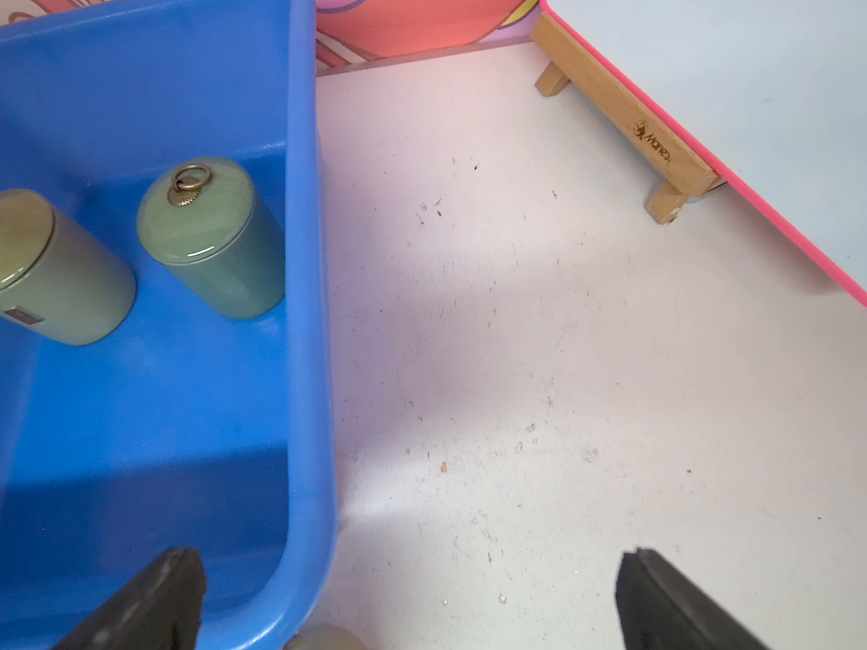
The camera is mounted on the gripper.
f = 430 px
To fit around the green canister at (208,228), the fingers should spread 7.4 cm.
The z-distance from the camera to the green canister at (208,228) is 27.5 cm.
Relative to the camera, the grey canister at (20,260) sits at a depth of 28.1 cm.
